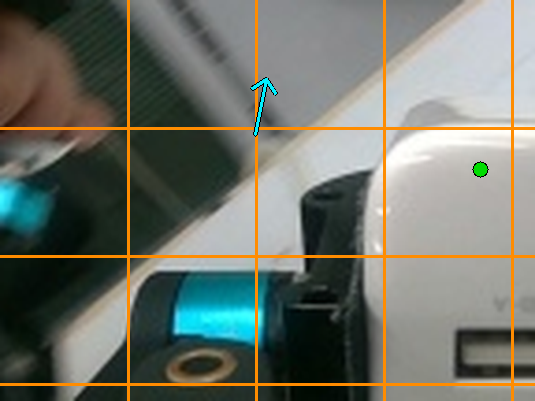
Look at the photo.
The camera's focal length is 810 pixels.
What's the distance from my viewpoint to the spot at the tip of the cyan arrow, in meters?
1.566
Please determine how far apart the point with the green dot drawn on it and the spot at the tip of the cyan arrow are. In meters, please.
1.510
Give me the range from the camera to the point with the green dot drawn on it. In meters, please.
0.073
